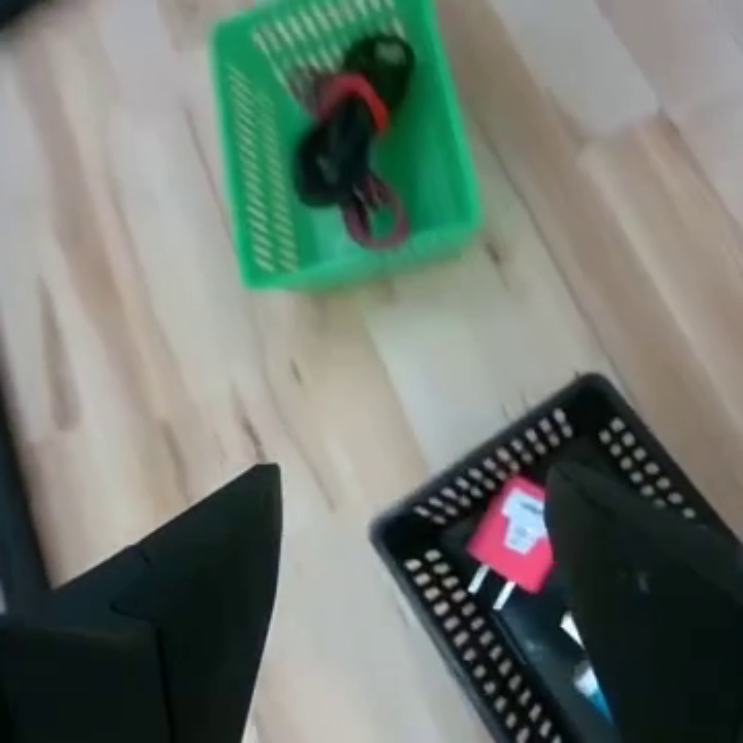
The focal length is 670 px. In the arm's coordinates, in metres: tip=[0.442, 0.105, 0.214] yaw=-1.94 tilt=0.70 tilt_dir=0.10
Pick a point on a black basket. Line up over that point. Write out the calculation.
Black basket: pixel (508, 651)
Where the gripper would land: (550, 535)
Error right in the image ≈ -0.020 m
Error up in the image ≈ -0.049 m
Image right, in the arm's axes = (cos(yaw), sin(yaw)) = (cos(-1.94), sin(-1.94)) = (-0.361, -0.933)
Image up, in the arm's axes = (-sin(yaw), cos(yaw)) = (0.933, -0.361)
Move = error right × image right + error up × image up = -0.020 × (-0.361, -0.933) + (-0.049) × (0.933, -0.361) = (-0.038, 0.036) m
Target = tip + move = (0.442, 0.105) + (-0.038, 0.036) = (0.404, 0.141) m
Distance to move = √((-0.038)² + 0.036²) = 0.052 m
Lined up to begin with (within 0.02 m)? 0.052 ≥ 0.02, so no
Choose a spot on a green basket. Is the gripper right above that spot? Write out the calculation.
Green basket: pixel (298, 250)
Where the gripper would land: (550, 535)
Error right in the image ≈ -0.118 m
Error up in the image ≈ 0.150 m
Image right, in the arm's axes = (cos(yaw), sin(yaw)) = (cos(-1.94), sin(-1.94)) = (-0.361, -0.933)
Image up, in the arm's axes = (-sin(yaw), cos(yaw)) = (0.933, -0.361)
Move = error right × image right + error up × image up = -0.118 × (-0.361, -0.933) + 0.150 × (0.933, -0.361) = (0.183, 0.056) m
Target = tip + move = (0.442, 0.105) + (0.183, 0.056) = (0.625, 0.161) m
Distance to move = √(0.183² + 0.056²) = 0.191 m
Lined up (within 0.02 m)? 0.191 ≥ 0.02, so no
